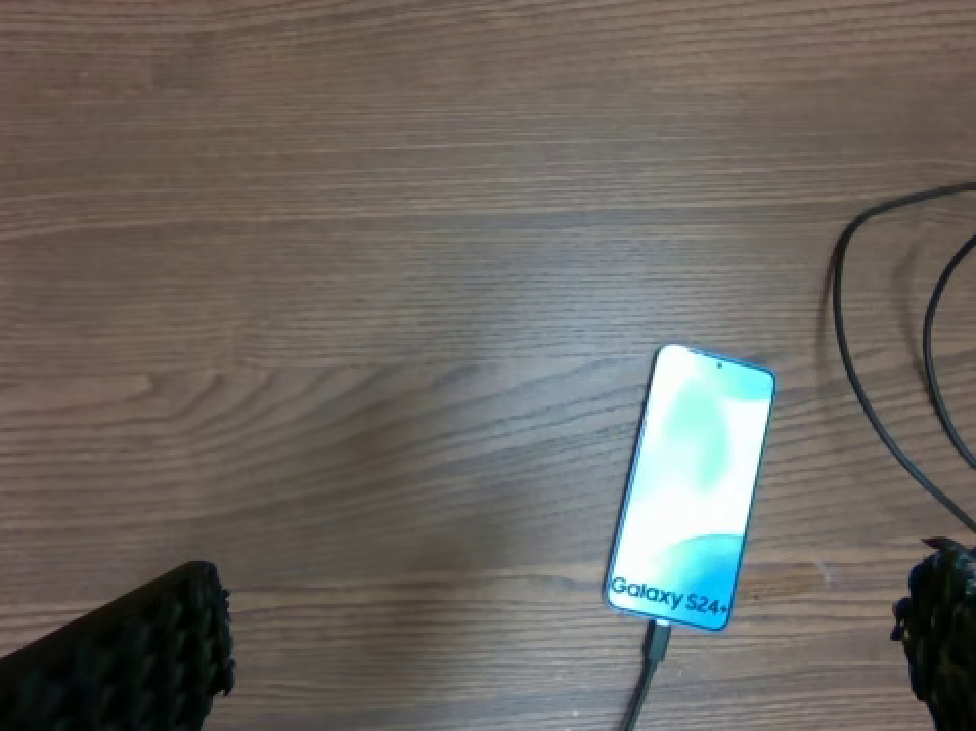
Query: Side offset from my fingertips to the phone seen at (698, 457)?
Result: right by 8.9 cm
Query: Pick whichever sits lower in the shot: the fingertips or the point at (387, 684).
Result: the point at (387, 684)
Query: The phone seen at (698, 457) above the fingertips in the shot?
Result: yes
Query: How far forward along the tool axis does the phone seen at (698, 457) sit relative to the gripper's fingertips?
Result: 26.0 cm
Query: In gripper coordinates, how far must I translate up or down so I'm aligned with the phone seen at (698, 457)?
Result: down by 15.1 cm
